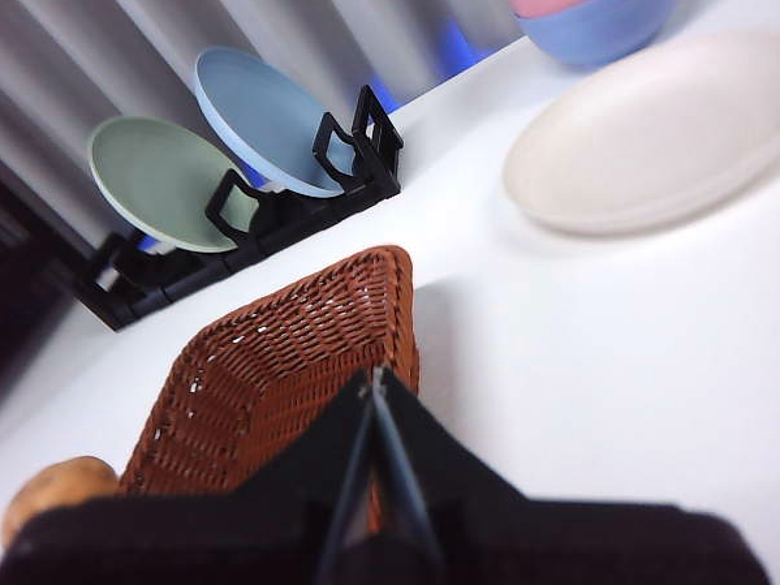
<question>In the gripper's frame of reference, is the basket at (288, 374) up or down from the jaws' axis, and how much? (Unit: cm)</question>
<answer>Down: 16.1 centimetres.</answer>
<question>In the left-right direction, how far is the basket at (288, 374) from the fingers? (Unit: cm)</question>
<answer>Left: 6.4 centimetres.</answer>
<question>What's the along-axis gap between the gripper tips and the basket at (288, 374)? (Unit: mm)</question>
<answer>270 millimetres.</answer>
